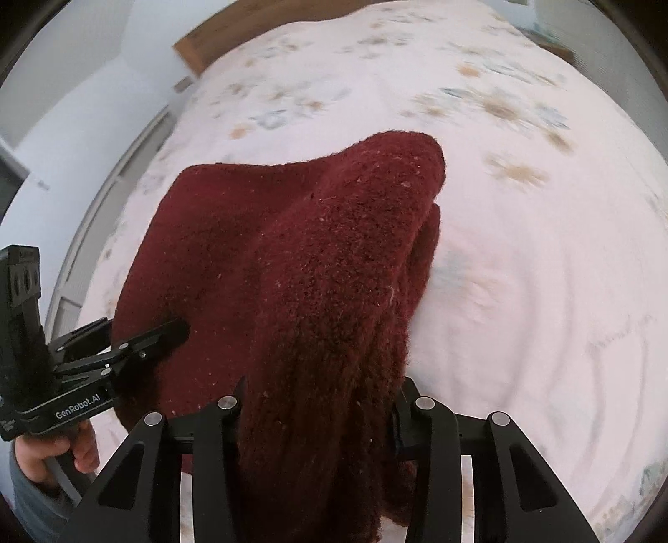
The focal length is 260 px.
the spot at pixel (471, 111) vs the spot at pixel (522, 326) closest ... The spot at pixel (522, 326).
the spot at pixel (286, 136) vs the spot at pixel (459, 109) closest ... The spot at pixel (459, 109).
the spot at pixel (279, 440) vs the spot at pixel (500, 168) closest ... The spot at pixel (279, 440).
